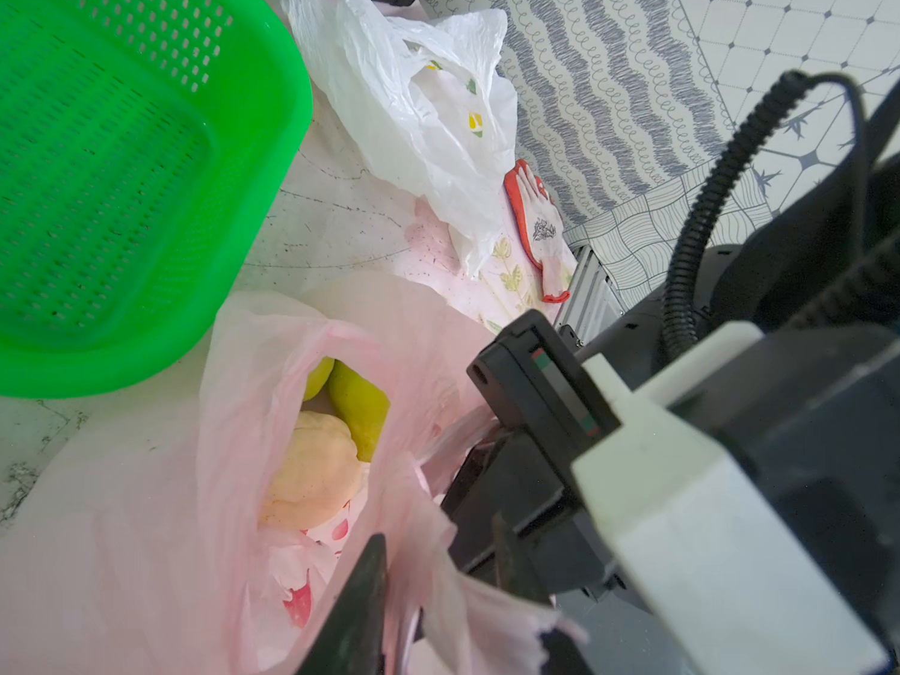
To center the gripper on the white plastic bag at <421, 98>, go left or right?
left
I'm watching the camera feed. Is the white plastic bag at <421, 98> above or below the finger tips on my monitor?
above
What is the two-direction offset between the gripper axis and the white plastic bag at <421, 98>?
2.0 centimeters to the left / 9.4 centimeters up
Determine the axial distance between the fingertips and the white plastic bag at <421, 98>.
37.0 centimeters
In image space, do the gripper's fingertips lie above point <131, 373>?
no
